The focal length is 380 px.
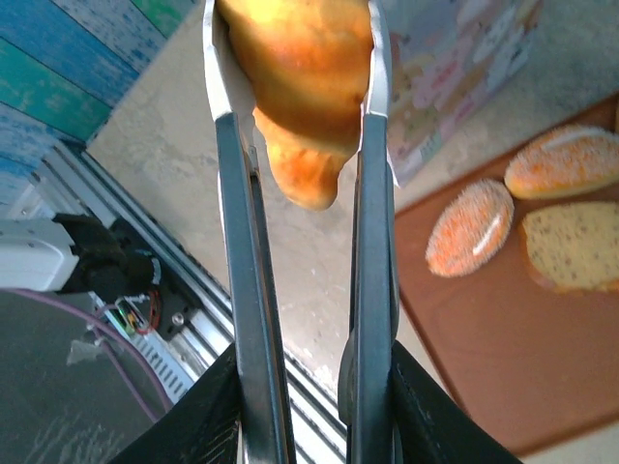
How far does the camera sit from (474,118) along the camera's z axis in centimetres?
44.1

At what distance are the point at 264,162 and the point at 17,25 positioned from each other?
0.39 metres

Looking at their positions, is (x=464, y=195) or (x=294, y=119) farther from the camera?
(x=464, y=195)

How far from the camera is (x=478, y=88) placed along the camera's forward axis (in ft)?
1.26

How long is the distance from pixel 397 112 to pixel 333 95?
161 mm

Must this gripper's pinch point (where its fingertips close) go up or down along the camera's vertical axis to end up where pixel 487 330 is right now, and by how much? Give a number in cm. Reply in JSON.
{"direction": "down", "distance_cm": 7.1}

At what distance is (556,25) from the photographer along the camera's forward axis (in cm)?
43.3

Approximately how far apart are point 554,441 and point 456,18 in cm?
37.7

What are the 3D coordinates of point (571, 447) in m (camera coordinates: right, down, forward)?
(0.243, 0.202, 0.348)

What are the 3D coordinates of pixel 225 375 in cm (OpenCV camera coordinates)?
(-1.6, 2.8, 7.3)

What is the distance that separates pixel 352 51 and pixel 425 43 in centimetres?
13.7

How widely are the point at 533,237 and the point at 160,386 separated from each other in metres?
0.48

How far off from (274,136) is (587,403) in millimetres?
390

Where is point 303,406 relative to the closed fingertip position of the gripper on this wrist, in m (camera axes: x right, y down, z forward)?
(-0.009, 0.170, 0.338)

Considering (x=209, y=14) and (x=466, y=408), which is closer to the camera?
(x=209, y=14)

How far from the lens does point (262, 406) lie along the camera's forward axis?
0.08m

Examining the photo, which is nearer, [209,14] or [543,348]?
[209,14]

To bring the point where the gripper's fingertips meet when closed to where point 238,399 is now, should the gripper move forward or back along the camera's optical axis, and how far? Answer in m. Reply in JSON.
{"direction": "back", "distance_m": 0.018}

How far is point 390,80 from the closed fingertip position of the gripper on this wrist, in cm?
8.7

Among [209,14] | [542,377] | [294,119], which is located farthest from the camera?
[542,377]

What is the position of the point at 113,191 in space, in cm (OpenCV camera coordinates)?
(-30.7, -5.9, 59.0)

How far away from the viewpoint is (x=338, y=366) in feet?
1.41

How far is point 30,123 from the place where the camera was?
0.60m

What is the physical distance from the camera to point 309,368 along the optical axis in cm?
43.9

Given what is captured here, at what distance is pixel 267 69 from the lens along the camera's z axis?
0.14 m

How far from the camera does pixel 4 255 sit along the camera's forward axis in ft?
1.09

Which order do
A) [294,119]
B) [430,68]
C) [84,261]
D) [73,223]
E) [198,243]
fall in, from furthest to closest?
[198,243] → [73,223] → [84,261] → [430,68] → [294,119]
